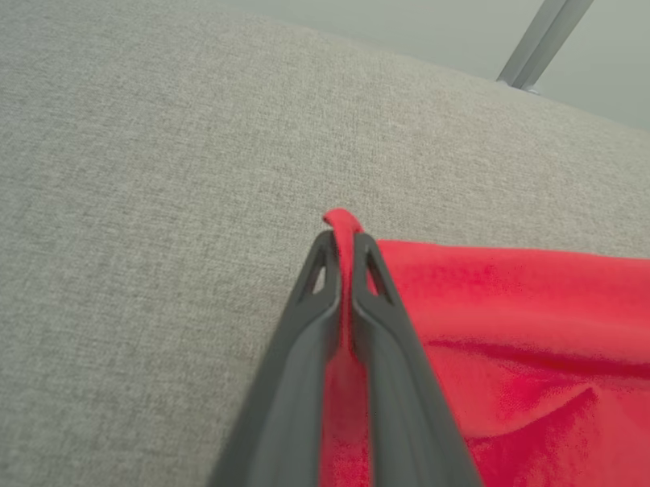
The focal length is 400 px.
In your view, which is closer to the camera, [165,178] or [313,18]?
[165,178]

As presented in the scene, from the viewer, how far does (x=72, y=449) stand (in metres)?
0.098

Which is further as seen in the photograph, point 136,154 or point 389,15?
point 389,15

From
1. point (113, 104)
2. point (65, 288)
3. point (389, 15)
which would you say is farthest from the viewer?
point (389, 15)

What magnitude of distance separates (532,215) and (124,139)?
187mm

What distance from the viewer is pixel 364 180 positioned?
0.583 ft

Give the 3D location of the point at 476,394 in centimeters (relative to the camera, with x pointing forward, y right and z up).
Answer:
(12.4, 4.7, -4.7)

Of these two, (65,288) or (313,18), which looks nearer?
(65,288)

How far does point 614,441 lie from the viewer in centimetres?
12.7

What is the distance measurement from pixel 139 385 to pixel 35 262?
0.172 feet

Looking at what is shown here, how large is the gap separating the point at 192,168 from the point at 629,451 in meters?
0.185

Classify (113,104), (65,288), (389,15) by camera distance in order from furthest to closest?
(389,15) → (113,104) → (65,288)

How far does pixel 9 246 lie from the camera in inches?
4.85

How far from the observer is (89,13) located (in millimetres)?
212

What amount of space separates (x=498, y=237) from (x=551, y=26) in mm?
522

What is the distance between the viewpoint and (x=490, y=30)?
535mm

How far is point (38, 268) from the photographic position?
0.399 ft

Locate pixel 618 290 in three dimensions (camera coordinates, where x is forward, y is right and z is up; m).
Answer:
(0.159, 0.121, -0.019)

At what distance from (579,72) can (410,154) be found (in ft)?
1.829

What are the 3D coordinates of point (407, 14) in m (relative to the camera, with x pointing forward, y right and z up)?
(0.525, 0.113, 0.314)

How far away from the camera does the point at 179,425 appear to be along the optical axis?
0.350ft

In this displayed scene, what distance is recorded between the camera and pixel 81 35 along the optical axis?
197 mm
